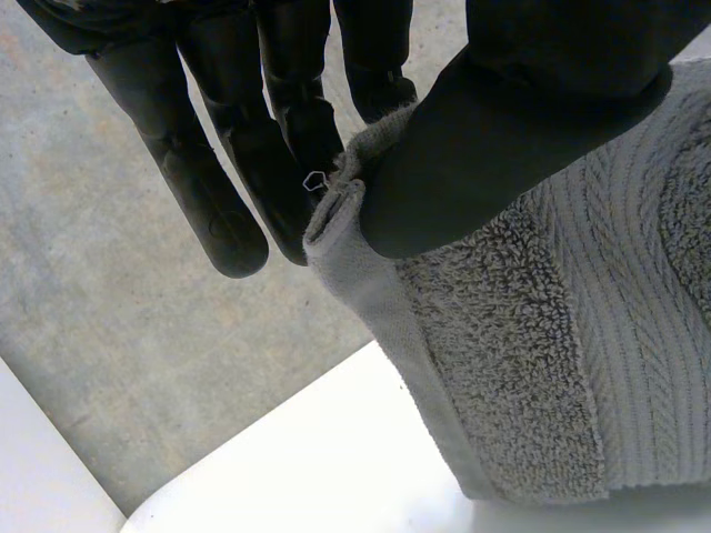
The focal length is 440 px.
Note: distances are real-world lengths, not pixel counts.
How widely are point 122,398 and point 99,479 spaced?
10.9 centimetres

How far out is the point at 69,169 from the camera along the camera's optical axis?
561 millimetres

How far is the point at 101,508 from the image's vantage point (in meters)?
0.54

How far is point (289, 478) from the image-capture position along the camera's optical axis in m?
0.41

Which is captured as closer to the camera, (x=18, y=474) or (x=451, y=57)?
(x=18, y=474)

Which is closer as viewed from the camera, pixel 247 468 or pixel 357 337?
pixel 247 468

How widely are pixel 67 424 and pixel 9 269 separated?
21.4 cm

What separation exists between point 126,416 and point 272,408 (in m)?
0.19

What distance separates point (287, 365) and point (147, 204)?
0.955 ft

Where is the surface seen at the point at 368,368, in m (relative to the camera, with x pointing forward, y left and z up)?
(0.549, -0.015, -0.123)

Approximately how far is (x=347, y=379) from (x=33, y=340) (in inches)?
16.06

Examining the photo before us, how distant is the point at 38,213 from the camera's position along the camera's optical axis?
556mm

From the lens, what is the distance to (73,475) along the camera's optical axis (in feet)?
1.74

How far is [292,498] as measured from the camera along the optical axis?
0.37 metres

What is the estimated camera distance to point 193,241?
0.59m

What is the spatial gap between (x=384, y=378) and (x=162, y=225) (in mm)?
357

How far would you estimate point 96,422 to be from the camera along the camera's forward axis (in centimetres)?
57.4

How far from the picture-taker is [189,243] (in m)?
0.59

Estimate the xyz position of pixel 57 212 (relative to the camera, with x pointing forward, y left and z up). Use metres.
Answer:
(0.560, 0.388, 0.075)

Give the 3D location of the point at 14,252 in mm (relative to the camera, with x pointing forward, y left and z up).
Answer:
(552, 436, 23)
